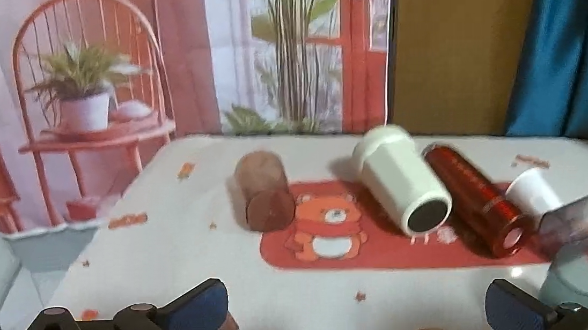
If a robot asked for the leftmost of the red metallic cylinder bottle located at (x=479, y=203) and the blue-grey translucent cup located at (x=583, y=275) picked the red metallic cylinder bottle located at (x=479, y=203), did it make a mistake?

no

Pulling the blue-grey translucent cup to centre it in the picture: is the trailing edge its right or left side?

right

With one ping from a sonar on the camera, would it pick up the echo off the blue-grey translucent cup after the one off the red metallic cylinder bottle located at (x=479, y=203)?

no

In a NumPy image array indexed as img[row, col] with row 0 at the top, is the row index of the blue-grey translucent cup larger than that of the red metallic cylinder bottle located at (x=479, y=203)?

yes

